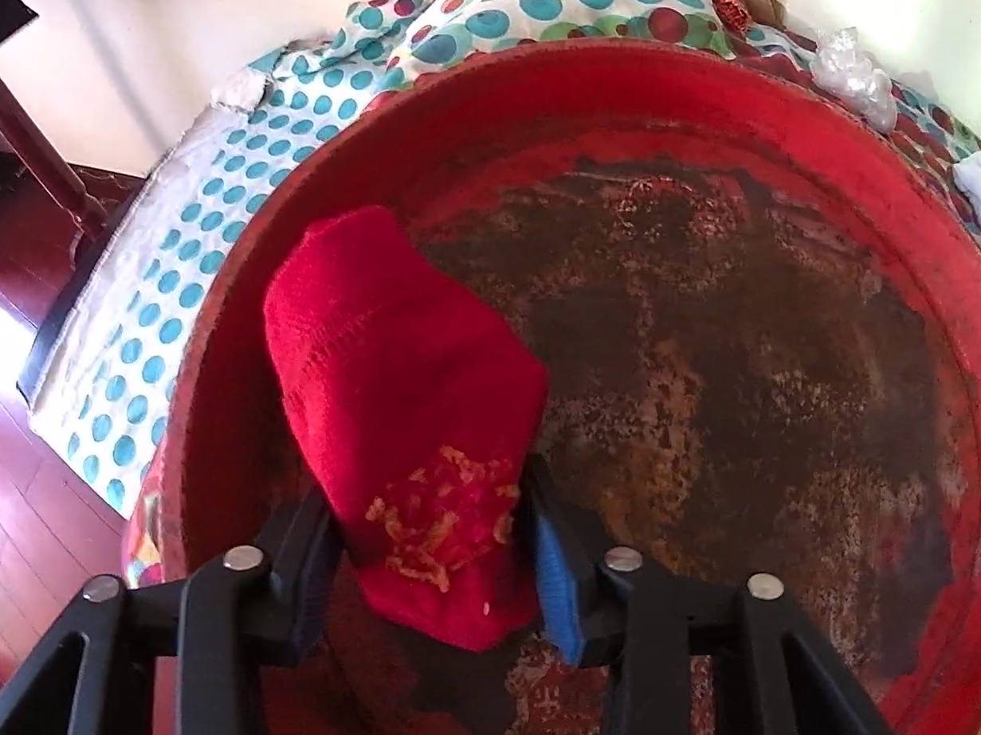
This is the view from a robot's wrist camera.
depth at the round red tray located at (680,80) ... 17.9 cm
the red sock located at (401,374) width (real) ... 5.6 cm
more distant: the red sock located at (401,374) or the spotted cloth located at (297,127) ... the spotted cloth
